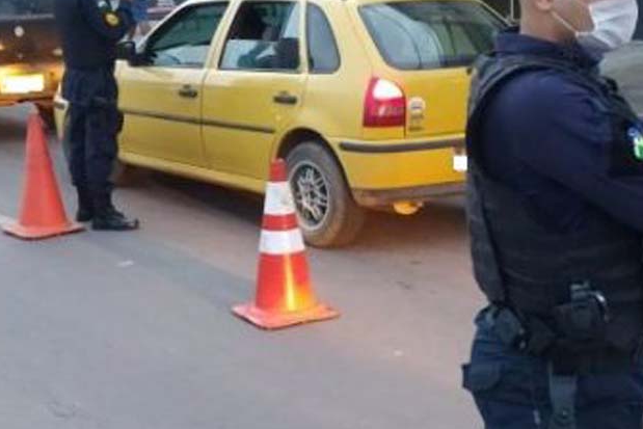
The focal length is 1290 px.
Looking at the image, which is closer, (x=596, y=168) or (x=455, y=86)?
(x=596, y=168)

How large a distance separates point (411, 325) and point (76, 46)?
309 centimetres

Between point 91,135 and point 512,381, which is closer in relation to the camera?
point 512,381

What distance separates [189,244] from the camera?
765cm

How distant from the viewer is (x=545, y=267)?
2.45 m

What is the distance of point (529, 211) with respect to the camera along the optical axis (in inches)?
96.8

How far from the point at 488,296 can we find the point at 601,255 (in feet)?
0.86

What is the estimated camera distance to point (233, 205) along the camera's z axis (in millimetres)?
8790

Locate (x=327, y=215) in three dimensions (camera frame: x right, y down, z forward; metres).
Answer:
(0.04, 0.01, 7.38)

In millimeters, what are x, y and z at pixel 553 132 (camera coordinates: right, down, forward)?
(425, -151, 2359)

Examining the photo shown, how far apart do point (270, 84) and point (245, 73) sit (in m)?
0.29

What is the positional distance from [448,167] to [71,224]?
242 cm

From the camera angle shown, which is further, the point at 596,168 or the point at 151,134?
the point at 151,134

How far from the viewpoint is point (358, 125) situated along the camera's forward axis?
7.10 m

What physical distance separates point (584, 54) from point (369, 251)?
494 cm

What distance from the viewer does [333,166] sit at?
7.28m

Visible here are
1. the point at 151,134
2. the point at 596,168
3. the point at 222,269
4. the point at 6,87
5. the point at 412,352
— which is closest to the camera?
the point at 596,168

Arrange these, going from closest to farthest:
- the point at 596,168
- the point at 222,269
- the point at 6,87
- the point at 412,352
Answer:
1. the point at 596,168
2. the point at 412,352
3. the point at 222,269
4. the point at 6,87

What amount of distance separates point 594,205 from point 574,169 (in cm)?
9

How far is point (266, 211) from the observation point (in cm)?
608

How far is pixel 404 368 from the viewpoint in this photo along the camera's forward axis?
17.7 ft

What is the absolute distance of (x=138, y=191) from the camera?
365 inches

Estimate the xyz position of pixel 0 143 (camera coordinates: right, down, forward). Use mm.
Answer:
(-2820, -621, 11357)
